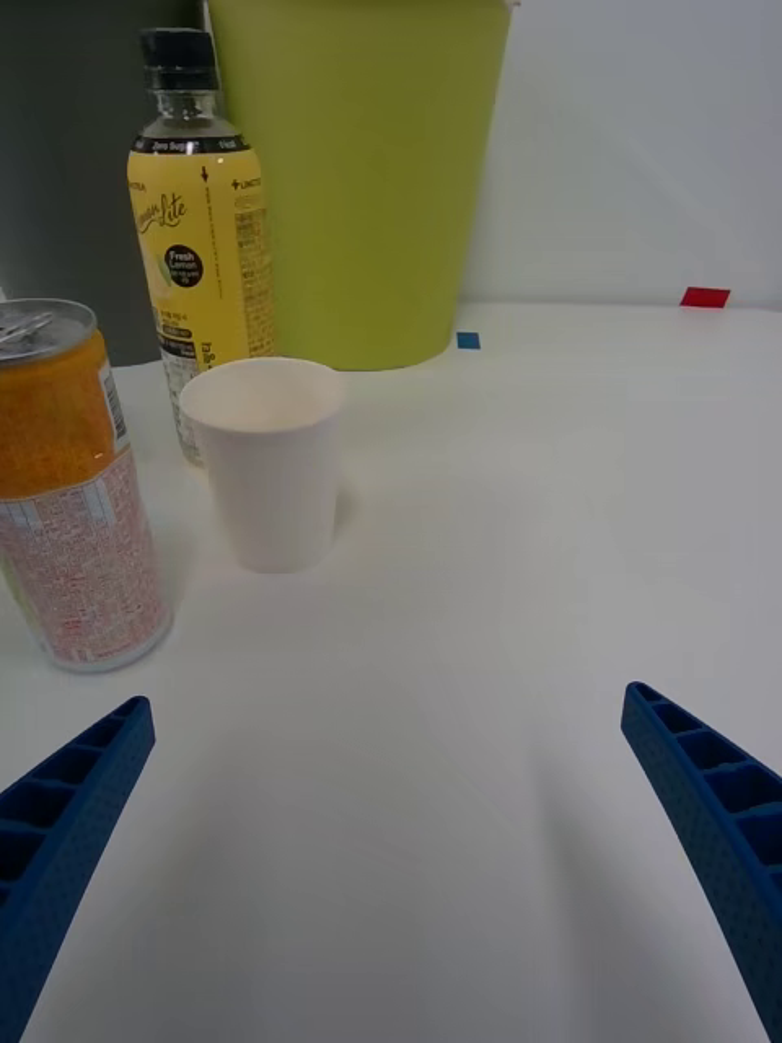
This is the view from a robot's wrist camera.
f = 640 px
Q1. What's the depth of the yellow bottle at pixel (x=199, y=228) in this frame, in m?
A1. 0.290 m

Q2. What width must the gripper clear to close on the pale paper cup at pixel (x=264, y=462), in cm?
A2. 5.8 cm

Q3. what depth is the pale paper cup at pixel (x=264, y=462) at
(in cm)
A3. 25.5 cm

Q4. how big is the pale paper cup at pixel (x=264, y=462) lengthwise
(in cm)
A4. 10.1 cm

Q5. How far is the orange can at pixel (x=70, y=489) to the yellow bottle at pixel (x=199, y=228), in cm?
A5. 15.1 cm

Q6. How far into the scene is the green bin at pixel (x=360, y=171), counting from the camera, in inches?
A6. 15.5 in

